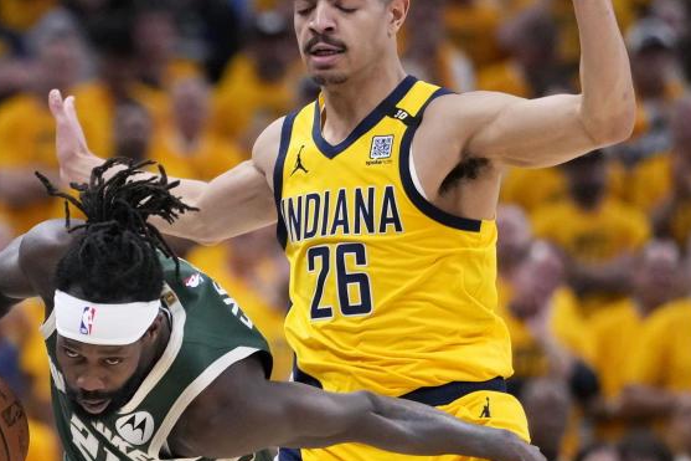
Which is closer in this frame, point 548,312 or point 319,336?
point 319,336

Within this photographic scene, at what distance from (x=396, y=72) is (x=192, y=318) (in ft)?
3.98

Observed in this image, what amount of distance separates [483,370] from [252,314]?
292 inches

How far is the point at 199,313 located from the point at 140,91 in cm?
1072

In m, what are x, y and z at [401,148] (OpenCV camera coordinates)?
(0.15, -0.23, 9.86)

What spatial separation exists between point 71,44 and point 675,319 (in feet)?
12.6

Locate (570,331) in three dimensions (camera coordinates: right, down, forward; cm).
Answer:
(113, 50, 1794)

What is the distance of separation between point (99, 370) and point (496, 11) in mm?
13606

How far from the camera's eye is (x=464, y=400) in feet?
32.5

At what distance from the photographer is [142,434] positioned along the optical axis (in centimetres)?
923

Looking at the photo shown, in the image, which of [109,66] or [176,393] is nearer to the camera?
[176,393]

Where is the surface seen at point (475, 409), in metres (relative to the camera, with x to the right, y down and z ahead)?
(0.36, 0.50, 9.90)

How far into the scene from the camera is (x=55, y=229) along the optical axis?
31.9 feet

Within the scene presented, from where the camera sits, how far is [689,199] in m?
19.9

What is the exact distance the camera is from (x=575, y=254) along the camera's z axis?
1919 centimetres

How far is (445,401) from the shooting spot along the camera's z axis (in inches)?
389

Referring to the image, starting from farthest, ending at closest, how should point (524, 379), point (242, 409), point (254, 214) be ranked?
point (524, 379) → point (254, 214) → point (242, 409)

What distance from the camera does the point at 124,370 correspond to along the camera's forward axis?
8968 mm

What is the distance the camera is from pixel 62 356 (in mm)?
8964

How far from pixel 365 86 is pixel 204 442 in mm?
1420

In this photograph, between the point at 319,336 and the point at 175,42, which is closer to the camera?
the point at 319,336

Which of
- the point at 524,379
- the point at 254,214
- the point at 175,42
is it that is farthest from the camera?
the point at 175,42

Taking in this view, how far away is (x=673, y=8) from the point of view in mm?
22233
